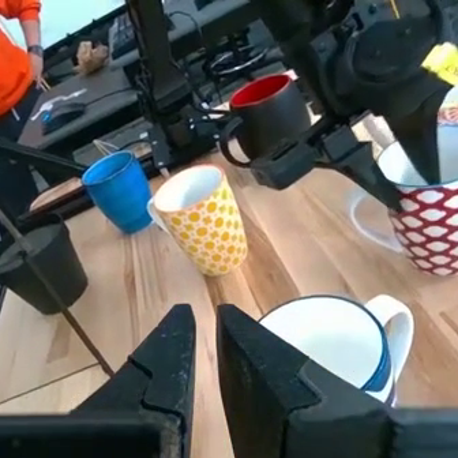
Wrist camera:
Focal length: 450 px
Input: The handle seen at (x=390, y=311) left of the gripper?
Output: no
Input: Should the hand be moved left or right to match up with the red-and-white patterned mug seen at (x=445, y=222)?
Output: right
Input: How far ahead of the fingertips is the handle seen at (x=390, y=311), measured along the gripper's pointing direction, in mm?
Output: 146
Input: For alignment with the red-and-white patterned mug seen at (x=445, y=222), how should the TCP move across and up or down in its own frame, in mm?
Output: right by 203, then down by 47
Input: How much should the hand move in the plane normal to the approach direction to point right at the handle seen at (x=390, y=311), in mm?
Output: right by 127, then down by 78
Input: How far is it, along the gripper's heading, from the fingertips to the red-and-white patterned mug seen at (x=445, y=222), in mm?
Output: 229
